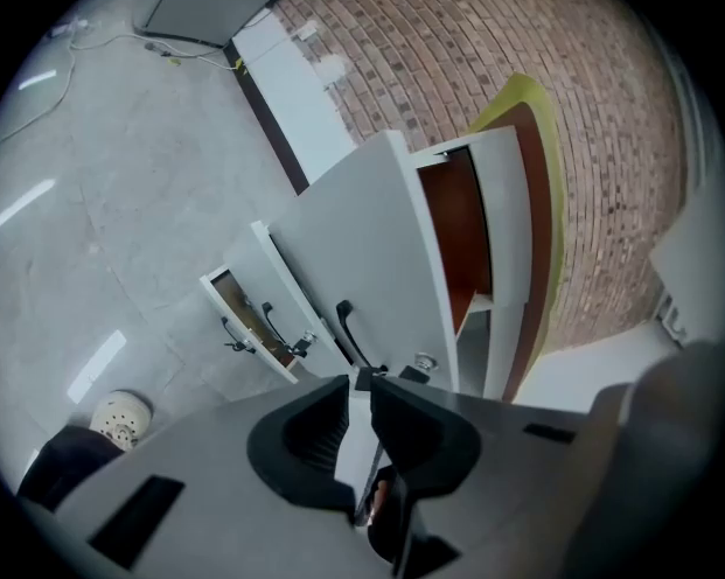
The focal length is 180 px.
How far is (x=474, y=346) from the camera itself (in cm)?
79.0

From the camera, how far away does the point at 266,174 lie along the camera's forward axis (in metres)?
0.643

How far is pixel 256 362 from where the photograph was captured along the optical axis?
1.600 feet

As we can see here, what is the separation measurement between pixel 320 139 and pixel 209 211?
568 mm

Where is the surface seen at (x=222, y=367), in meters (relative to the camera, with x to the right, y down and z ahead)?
(-0.393, 0.220, 0.393)

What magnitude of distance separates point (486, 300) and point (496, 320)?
0.085 meters

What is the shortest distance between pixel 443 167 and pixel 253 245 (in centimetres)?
30.3

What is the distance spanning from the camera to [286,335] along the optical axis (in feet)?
0.961

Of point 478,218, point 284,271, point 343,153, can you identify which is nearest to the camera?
point 284,271

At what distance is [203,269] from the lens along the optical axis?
1.301 ft

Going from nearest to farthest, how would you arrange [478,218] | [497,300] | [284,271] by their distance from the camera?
[284,271] < [478,218] < [497,300]

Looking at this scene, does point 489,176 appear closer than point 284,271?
No

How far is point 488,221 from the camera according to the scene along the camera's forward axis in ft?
0.806

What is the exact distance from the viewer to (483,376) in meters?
0.639

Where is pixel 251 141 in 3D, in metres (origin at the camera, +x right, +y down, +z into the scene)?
(-0.490, -0.665, 0.570)

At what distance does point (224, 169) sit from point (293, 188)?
1.185 feet

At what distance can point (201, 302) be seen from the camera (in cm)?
38.0

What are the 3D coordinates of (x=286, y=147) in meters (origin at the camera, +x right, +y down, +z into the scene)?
(-0.360, -0.686, 0.674)

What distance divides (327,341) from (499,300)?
347 millimetres

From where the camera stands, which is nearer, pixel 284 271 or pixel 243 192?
pixel 284 271

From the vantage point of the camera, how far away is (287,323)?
9.75 inches

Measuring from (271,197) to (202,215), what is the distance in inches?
12.60

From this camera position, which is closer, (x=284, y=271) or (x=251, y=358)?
(x=284, y=271)
